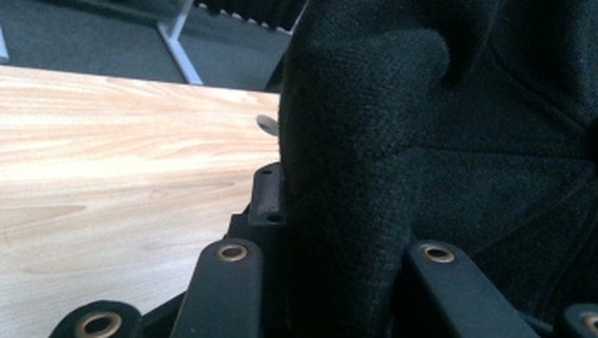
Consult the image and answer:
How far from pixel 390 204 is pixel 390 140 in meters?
0.013

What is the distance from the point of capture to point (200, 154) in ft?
1.497

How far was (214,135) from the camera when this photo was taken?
0.499 meters

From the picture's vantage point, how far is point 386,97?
78mm

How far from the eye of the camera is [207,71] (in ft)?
5.935

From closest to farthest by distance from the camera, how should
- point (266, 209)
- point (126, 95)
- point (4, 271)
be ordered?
point (266, 209) → point (4, 271) → point (126, 95)

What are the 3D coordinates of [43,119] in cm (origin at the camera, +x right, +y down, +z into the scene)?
(-25.5, -4.9, 35.9)

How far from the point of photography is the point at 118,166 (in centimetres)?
37.1

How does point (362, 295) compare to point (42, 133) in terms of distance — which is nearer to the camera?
point (362, 295)

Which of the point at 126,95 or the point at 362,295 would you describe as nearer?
the point at 362,295

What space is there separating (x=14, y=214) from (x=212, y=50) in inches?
72.94

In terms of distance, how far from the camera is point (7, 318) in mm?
234

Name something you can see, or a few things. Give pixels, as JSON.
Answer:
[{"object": "dark woven cloth", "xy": [466, 140]}]

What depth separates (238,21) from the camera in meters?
2.494

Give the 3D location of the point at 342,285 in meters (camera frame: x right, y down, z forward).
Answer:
(0.008, 0.023, 0.073)

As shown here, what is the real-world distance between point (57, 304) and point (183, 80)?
1.505 metres

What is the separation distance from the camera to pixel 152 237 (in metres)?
0.338

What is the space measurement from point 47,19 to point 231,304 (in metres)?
1.781
